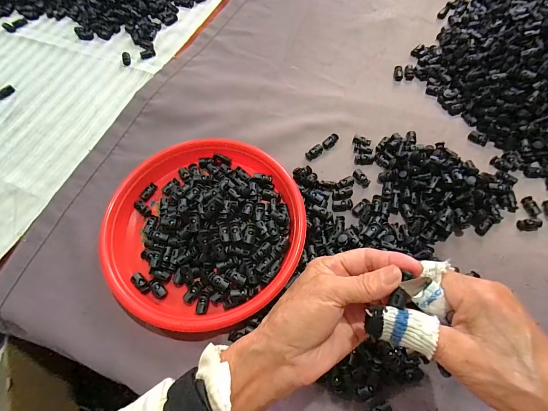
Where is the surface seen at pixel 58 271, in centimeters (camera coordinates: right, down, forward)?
(-28.3, 8.6, 39.6)

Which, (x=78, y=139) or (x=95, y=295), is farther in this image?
(x=78, y=139)

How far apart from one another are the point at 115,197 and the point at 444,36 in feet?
2.075

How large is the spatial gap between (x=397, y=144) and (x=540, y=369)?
33.3 centimetres

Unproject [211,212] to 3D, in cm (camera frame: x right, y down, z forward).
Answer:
(-8.1, 0.9, 38.9)

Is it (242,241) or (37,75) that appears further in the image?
(37,75)

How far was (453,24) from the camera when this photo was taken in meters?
0.573

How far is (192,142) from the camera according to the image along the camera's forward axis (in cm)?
43.4

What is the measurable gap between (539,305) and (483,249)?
0.085 m

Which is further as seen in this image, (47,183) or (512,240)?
(47,183)

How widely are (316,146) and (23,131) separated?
48.0 cm

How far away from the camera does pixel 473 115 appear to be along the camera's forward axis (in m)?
0.476

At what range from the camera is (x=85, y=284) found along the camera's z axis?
389 millimetres

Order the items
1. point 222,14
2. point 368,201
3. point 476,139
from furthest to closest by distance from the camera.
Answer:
point 222,14 > point 476,139 > point 368,201

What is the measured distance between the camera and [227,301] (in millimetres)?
362

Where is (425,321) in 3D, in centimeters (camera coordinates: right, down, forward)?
(9.7, 7.4, 19.4)

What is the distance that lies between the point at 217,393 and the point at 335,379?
0.572ft

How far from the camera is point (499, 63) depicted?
47.5cm

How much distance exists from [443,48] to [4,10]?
87.4cm

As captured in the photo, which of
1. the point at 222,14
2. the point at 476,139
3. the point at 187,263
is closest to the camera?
the point at 187,263

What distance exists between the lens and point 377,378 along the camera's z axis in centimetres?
32.1

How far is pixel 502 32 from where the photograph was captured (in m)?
0.493

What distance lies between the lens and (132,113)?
49.5 centimetres
